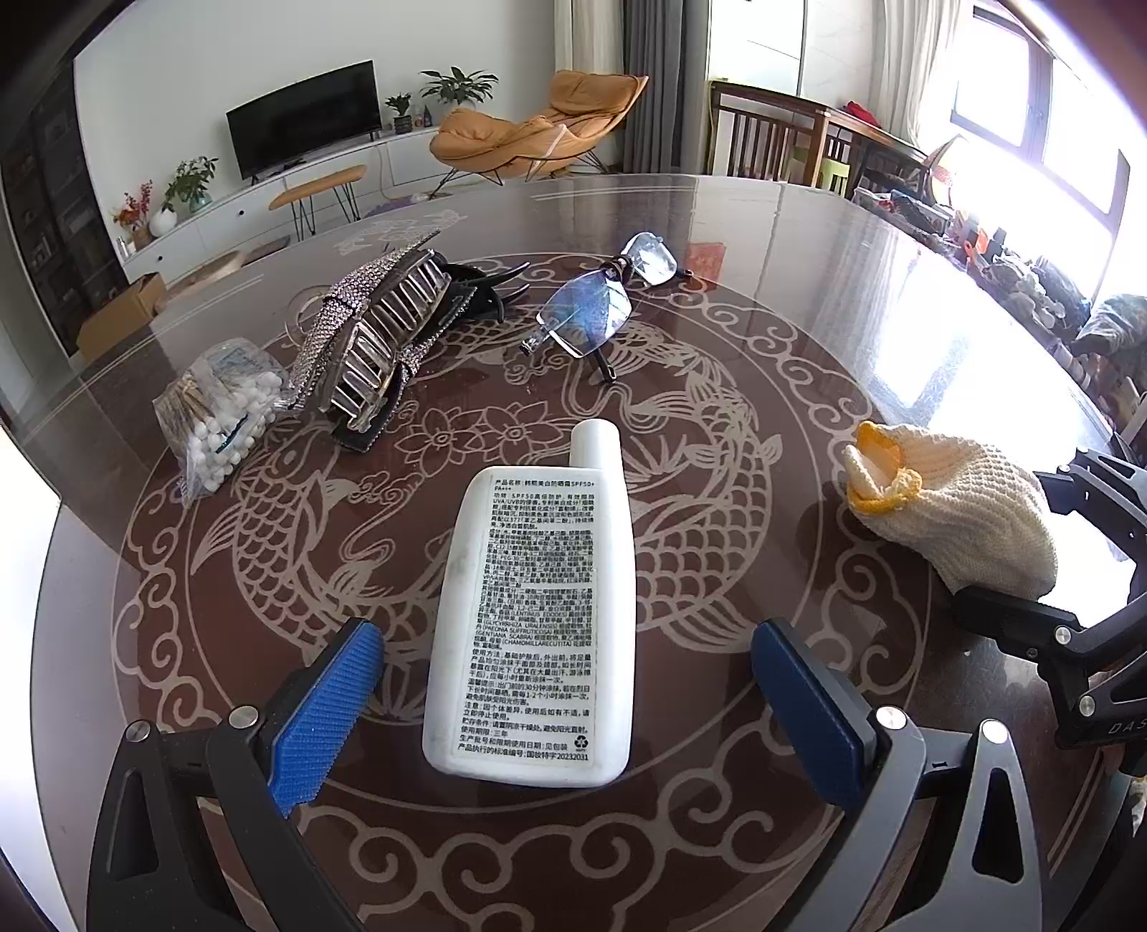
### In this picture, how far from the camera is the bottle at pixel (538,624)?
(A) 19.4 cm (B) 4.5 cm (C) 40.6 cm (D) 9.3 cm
D

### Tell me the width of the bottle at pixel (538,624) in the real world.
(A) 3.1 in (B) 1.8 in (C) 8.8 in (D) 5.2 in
B

